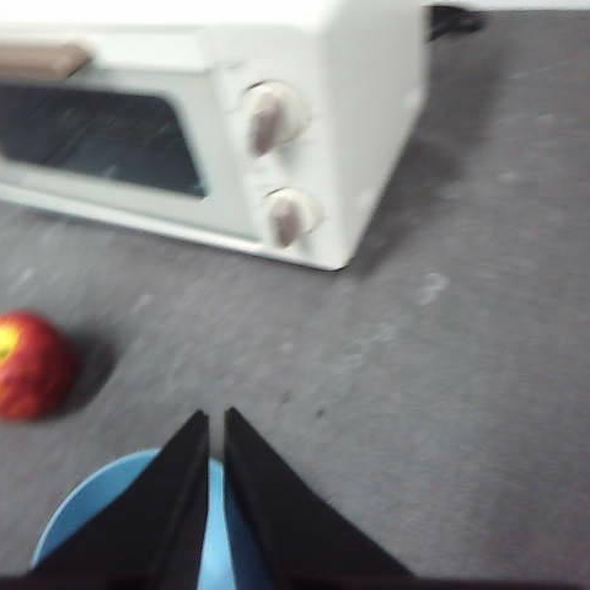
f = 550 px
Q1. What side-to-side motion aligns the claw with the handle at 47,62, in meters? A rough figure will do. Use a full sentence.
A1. The left/right displacement of the handle at 47,62 relative to the tool tip is 0.10 meters left.

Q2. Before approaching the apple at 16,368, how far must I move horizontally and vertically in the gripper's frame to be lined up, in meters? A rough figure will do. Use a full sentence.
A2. Aligning the claw with the apple at 16,368 in the end effector's frame takes 0.13 meters left and 0.10 meters down.

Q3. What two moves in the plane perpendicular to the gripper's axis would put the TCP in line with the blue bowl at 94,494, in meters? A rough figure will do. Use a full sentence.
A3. To center the blue bowl at 94,494 on the tool axis, the gripper moves 0.06 meters left and 0.14 meters down.

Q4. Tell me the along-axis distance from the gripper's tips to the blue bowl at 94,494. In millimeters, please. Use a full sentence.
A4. The approach-axis offset between the TCP and the blue bowl at 94,494 is 135 millimeters.

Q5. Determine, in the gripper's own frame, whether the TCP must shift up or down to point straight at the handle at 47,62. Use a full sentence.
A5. In the end effector's frame, pointing straight at the handle at 47,62 requires the gripper to move up.

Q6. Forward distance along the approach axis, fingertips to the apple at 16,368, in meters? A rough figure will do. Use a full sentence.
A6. The gripper's remaining advance to be level with the apple at 16,368 is 0.21 meters.

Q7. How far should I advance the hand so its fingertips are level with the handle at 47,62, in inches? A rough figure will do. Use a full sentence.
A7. Counting only the direction the gripper points, the handle at 47,62 is ahead of the jaw tips by 10 inches.

